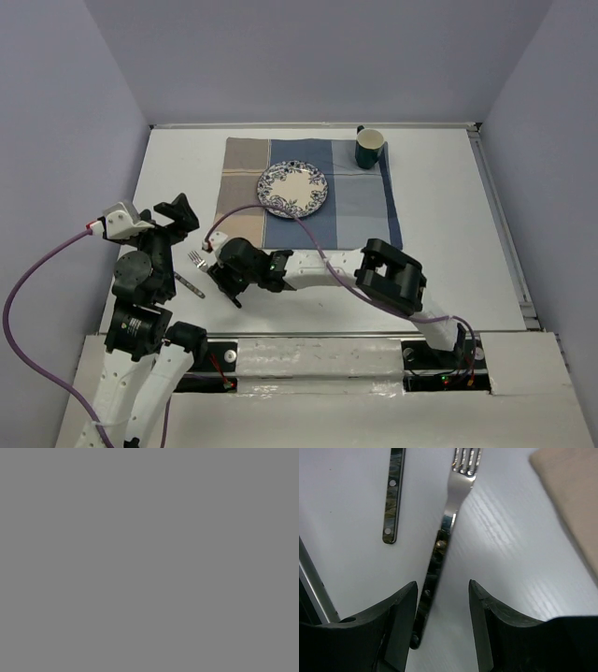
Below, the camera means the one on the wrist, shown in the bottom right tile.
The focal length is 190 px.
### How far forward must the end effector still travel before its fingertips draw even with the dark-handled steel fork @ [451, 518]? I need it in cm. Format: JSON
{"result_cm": 5.4}

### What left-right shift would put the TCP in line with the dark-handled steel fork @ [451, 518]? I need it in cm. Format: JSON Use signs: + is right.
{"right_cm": 0.7}

